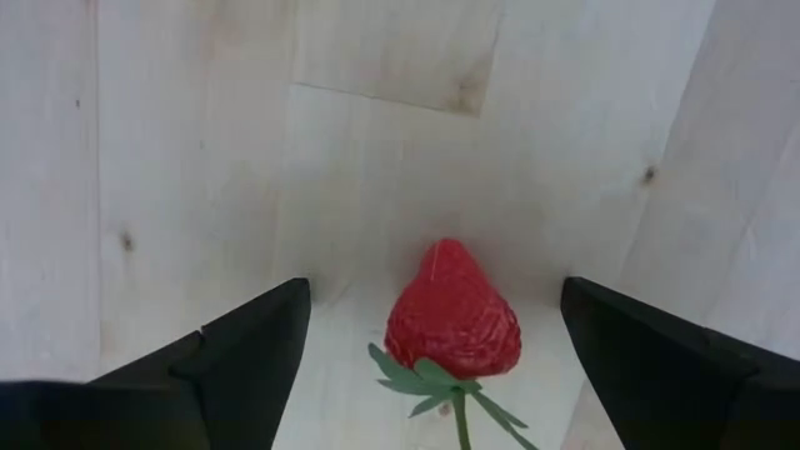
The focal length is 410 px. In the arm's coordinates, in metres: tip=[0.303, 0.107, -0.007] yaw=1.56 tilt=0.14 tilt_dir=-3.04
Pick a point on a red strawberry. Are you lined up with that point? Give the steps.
Red strawberry: at (454, 326)
Where the gripper would land: (440, 299)
Error right in the image ≈ 0.001 m
Error up in the image ≈ 0.004 m
Image right, in the arm's axes = (cos(yaw), sin(yaw)) = (cos(1.56), sin(1.56)) = (0.011, 1.000)
Image up, in the arm's axes = (-sin(yaw), cos(yaw)) = (-1.000, 0.011)
Move = error right × image right + error up × image up = 0.001 × (0.011, 1.000) + 0.004 × (-1.000, 0.011) = (-0.004, 0.001) m
Target = tip + move = (0.303, 0.107) + (-0.004, 0.001) = (0.299, 0.108) m
Length of the move = √((-0.004)² + 0.001²) = 0.004 m
Lined up (within 0.02 m)? 0.004 < 0.02, so yes
